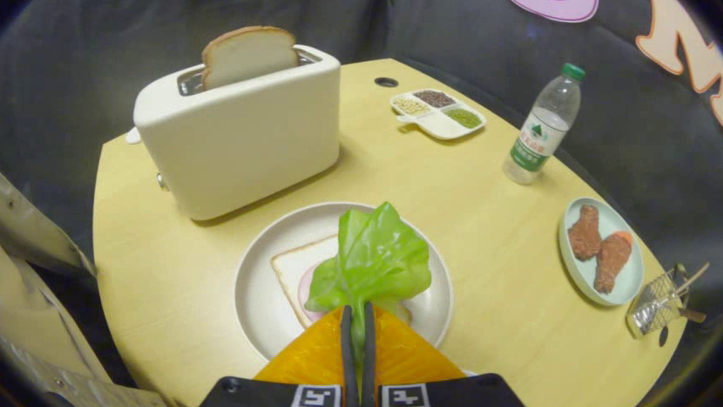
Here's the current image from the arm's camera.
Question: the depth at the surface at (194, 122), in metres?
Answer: The camera is 0.189 metres from the surface at (194, 122).

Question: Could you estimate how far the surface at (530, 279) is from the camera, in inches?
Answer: 11.3 inches from the camera.

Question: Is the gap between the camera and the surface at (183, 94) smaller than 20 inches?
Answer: yes

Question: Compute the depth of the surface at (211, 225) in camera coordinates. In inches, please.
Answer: 11.6 inches.

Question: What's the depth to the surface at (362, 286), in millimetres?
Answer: That's 143 millimetres.

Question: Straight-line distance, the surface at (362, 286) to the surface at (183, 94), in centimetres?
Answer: approx 23.7 centimetres

